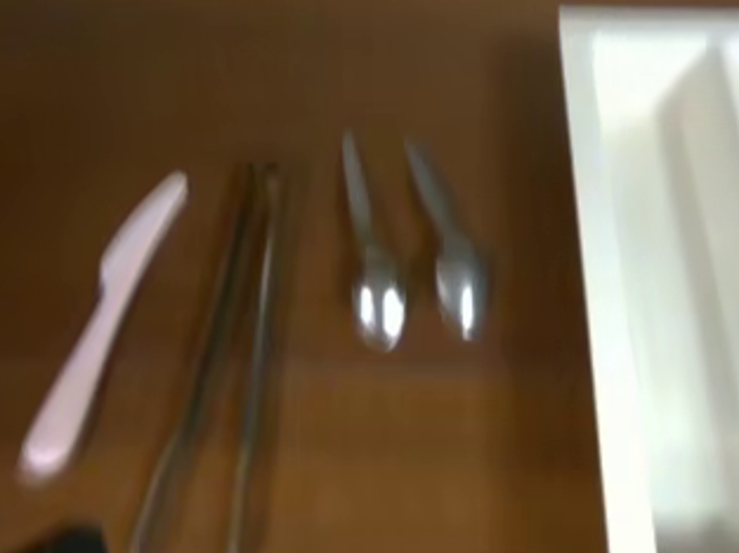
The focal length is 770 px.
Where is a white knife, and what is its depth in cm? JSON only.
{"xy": [50, 440], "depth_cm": 34.8}
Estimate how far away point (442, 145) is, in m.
0.457
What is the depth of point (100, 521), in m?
0.333
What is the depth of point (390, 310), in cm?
38.6
